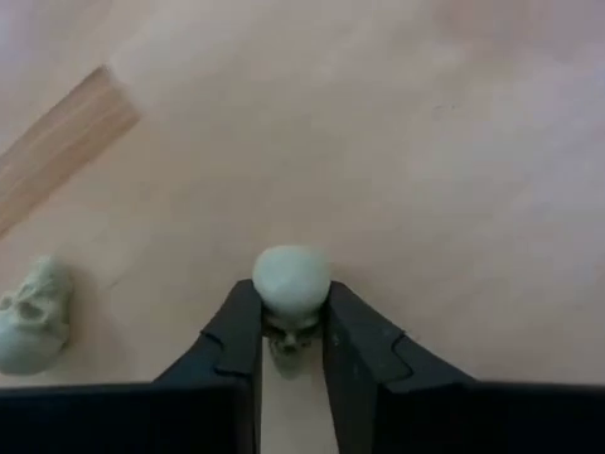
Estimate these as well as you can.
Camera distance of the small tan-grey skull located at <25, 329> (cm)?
11.5 centimeters.
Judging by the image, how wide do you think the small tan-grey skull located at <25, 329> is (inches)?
0.9 inches.
